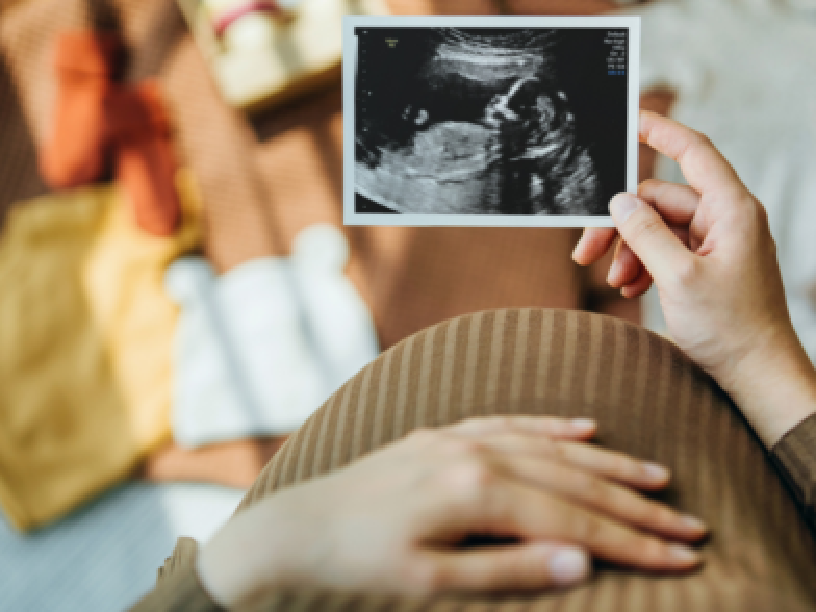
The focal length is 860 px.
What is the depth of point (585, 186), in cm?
38.5
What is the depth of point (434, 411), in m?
0.340
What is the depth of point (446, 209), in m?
0.385
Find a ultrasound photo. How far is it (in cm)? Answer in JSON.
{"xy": [488, 119], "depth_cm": 38.1}
